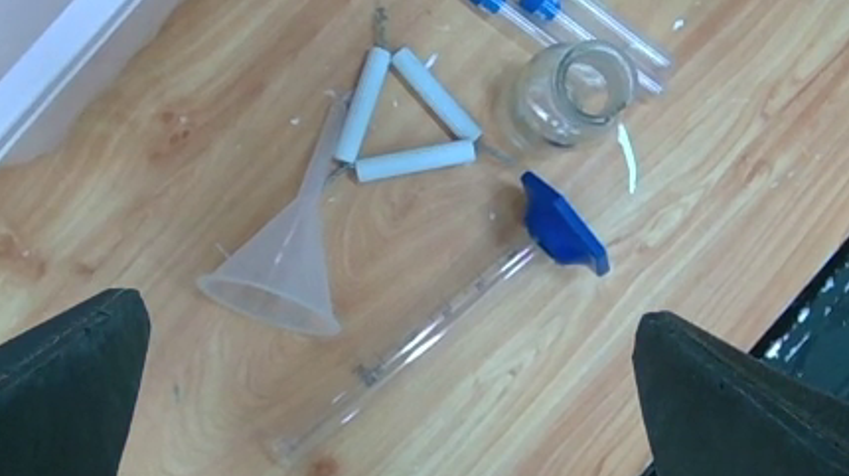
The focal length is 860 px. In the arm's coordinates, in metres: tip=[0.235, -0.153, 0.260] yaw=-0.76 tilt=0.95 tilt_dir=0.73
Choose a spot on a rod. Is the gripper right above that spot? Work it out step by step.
Rod: at (435, 322)
Where the gripper would land: (337, 291)
Offset right in the picture ≈ 0.046 m
Offset up in the picture ≈ -0.014 m
Picture right, in the arm's axes = (cos(yaw), sin(yaw)) = (cos(-0.76), sin(-0.76)) = (0.725, -0.689)
Picture up, in the arm's axes = (-sin(yaw), cos(yaw)) = (0.689, 0.725)
Move = offset right × picture right + offset up × picture up = 0.046 × (0.725, -0.689) + (-0.014) × (0.689, 0.725) = (0.024, -0.042) m
Goal = tip + move = (0.235, -0.153) + (0.024, -0.042) = (0.259, -0.195) m
Length of the move = √(0.024² + (-0.042)²) = 0.048 m
Lined up (within 0.02 m)? 0.048 ≥ 0.02, so no
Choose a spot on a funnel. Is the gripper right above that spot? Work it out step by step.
Funnel: at (279, 271)
Where the gripper would land: (337, 291)
Offset right in the picture ≈ -0.026 m
Offset up in the picture ≈ 0.008 m
Picture right, in the arm's axes = (cos(yaw), sin(yaw)) = (cos(-0.76), sin(-0.76)) = (0.725, -0.689)
Picture up, in the arm's axes = (-sin(yaw), cos(yaw)) = (0.689, 0.725)
Move = offset right × picture right + offset up × picture up = -0.026 × (0.725, -0.689) + 0.008 × (0.689, 0.725) = (-0.013, 0.024) m
Goal = tip + move = (0.235, -0.153) + (-0.013, 0.024) = (0.222, -0.129) m
Length of the move = √((-0.013)² + 0.024²) = 0.027 m
Lined up (within 0.02 m)? 0.027 ≥ 0.02, so no
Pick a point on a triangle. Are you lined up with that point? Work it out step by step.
Triangle: at (401, 123)
Where the gripper would land: (337, 291)
Offset right in the picture ≈ 0.028 m
Offset up in the picture ≈ 0.079 m
Picture right, in the arm's axes = (cos(yaw), sin(yaw)) = (cos(-0.76), sin(-0.76)) = (0.725, -0.689)
Picture up, in the arm's axes = (-sin(yaw), cos(yaw)) = (0.689, 0.725)
Move = offset right × picture right + offset up × picture up = 0.028 × (0.725, -0.689) + 0.079 × (0.689, 0.725) = (0.075, 0.038) m
Goal = tip + move = (0.235, -0.153) + (0.075, 0.038) = (0.310, -0.115) m
Length of the move = √(0.075² + 0.038²) = 0.084 m
Lined up (within 0.02 m)? 0.084 ≥ 0.02, so no
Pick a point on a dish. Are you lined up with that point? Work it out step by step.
Dish: at (571, 95)
Where the gripper would land: (337, 291)
Offset right in the picture ≈ 0.088 m
Offset up in the picture ≈ 0.079 m
Picture right, in the arm's axes = (cos(yaw), sin(yaw)) = (cos(-0.76), sin(-0.76)) = (0.725, -0.689)
Picture up, in the arm's axes = (-sin(yaw), cos(yaw)) = (0.689, 0.725)
Move = offset right × picture right + offset up × picture up = 0.088 × (0.725, -0.689) + 0.079 × (0.689, 0.725) = (0.118, -0.003) m
Goal = tip + move = (0.235, -0.153) + (0.118, -0.003) = (0.353, -0.156) m
Length of the move = √(0.118² + (-0.003)²) = 0.118 m
Lined up (within 0.02 m)? 0.118 ≥ 0.02, so no
